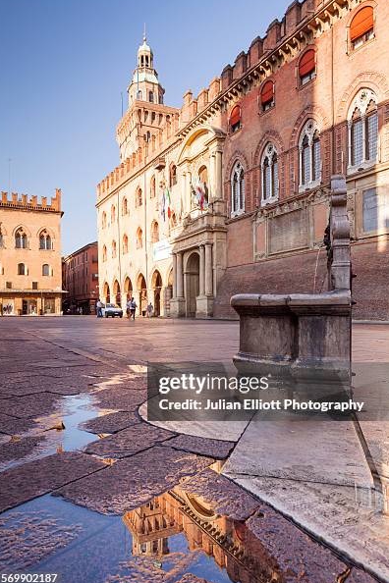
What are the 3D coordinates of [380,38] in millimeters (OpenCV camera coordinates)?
(6703, -9111, 15640)

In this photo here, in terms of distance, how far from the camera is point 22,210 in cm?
4923

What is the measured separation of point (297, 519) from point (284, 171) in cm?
2000

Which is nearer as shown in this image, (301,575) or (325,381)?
(301,575)

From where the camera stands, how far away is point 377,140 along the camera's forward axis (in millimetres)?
15593

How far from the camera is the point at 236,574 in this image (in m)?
1.10

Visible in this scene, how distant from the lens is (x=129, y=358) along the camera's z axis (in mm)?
5467

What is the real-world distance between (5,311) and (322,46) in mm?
41076

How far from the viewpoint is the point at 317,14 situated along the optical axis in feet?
58.9

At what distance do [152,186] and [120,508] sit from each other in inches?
1337

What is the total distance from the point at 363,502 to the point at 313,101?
64.7 ft

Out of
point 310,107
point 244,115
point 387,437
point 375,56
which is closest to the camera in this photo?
point 387,437

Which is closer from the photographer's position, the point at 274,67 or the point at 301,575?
the point at 301,575

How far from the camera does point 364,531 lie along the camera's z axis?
4.17 ft

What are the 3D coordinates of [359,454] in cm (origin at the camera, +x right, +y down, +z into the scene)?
(73, 72, 191)

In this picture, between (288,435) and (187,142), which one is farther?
(187,142)

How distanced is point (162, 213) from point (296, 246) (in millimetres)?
13245

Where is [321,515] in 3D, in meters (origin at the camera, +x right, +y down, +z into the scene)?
(0.40, 0.70, 1.36)

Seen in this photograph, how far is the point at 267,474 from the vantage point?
1.70 metres

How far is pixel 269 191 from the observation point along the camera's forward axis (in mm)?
21290

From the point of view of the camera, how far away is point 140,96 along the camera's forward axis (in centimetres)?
5761

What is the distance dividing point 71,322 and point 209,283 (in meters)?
7.80

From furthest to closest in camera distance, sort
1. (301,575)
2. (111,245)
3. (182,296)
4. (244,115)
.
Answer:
(111,245), (182,296), (244,115), (301,575)
